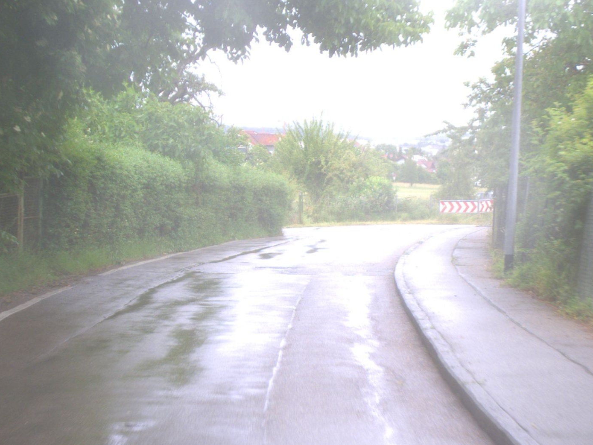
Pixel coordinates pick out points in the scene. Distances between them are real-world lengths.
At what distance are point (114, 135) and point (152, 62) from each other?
8.09 m

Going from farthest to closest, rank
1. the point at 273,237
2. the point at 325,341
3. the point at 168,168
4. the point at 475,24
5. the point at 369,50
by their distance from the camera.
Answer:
the point at 273,237 > the point at 475,24 > the point at 168,168 > the point at 369,50 > the point at 325,341

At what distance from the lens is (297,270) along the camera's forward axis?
2487 centimetres

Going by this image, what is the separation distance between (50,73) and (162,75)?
233 inches

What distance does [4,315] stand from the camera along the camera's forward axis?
16.0 meters

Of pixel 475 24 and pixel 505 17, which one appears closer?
pixel 505 17

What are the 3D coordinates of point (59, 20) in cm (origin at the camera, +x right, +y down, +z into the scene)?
(-242, -205, 1489)

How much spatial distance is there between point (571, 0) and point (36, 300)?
501 inches

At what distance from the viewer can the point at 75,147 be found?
23746mm

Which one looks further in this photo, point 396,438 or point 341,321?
point 341,321

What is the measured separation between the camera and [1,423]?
365 inches

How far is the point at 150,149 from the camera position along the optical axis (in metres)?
29.3

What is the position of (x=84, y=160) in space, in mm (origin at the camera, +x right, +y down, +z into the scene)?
(-3353, -978, 23078)

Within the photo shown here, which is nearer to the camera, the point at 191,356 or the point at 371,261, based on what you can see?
the point at 371,261

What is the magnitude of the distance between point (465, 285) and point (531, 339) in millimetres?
6845

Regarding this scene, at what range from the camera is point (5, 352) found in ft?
42.0

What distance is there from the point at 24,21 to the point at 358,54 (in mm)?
4499

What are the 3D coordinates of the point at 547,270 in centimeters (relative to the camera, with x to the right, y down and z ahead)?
(322, 61, 1884)

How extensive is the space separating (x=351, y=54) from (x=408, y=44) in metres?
1.67

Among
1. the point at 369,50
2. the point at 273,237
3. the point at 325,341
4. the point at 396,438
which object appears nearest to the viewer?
the point at 396,438

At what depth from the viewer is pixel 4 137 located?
18405 mm

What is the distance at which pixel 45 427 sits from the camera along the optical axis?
924 cm

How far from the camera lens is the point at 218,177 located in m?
32.8
